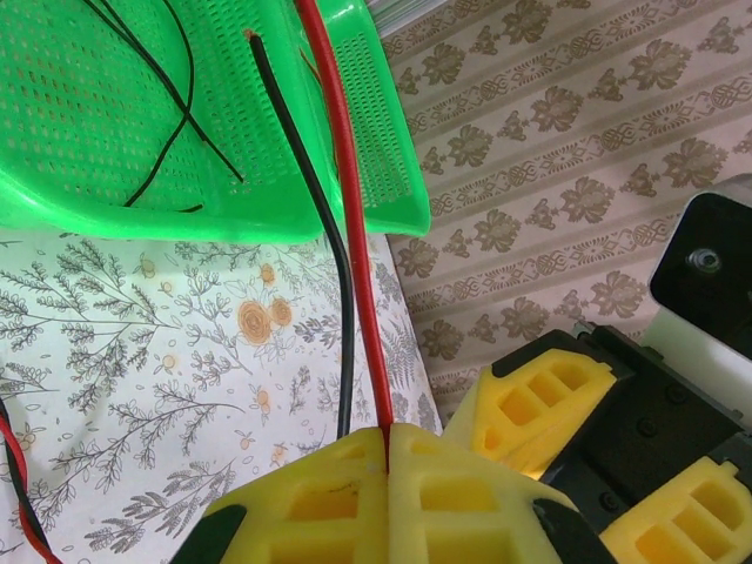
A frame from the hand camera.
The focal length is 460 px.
Q: What is the forward (approach-axis) distance from the jaw tips to the green basket @ (89, 118)? Measure in inches. Format: JSON
A: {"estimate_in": 10.2}
Q: How much left-right adjustment before the fingers are lined up with the green basket @ (89, 118)? Measure in inches. Format: JSON Positive means right.
A: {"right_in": -7.9}
Q: Gripper-frame vertical error to the green basket @ (89, 118)? Measure in inches. Format: JSON Positive means down.
A: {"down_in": -1.5}
